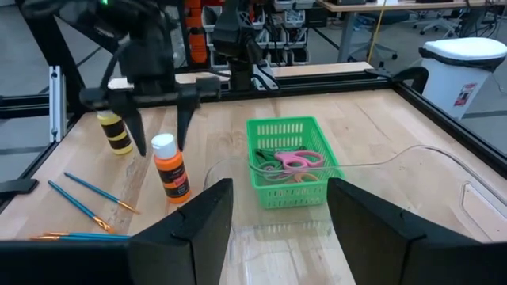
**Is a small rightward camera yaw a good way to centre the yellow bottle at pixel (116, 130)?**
no

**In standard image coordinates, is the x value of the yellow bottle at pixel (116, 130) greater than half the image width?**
no

